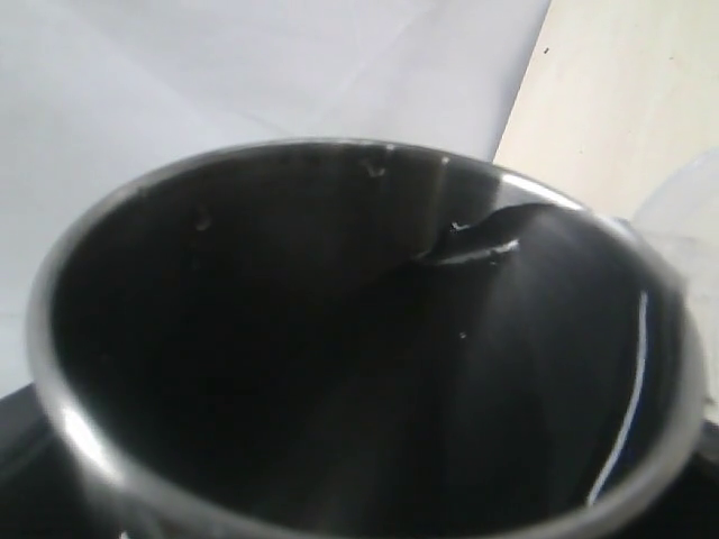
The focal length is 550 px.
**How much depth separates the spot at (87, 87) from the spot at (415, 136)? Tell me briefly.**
The gap is 152mm.

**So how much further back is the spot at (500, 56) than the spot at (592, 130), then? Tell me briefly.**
Something like 145mm.

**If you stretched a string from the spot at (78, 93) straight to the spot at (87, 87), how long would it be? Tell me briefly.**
The distance is about 8mm.

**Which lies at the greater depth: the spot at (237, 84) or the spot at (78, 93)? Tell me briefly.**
I'd go with the spot at (237, 84).

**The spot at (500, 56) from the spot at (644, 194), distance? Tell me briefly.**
They're about 287mm apart.

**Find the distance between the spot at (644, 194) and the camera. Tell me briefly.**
About 372mm from the camera.

